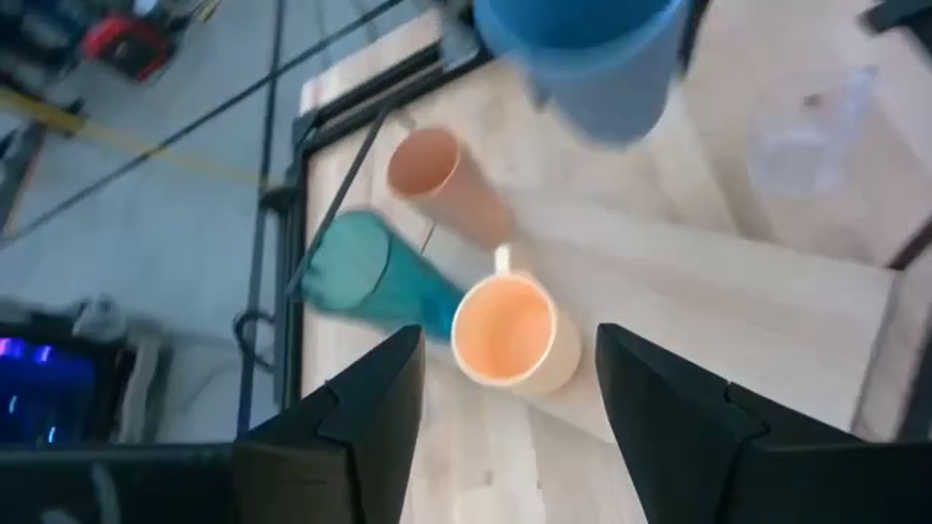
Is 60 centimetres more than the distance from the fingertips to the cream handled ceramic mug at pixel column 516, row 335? yes
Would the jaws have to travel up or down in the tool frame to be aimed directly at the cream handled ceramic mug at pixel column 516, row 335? down
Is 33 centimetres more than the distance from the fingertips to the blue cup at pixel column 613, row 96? yes
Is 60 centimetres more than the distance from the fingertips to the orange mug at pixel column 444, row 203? yes
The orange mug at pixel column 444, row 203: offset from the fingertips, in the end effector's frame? left by 3.2 centimetres / down by 3.0 centimetres / forward by 29.4 centimetres
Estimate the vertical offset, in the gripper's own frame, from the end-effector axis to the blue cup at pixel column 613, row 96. up by 5.5 centimetres
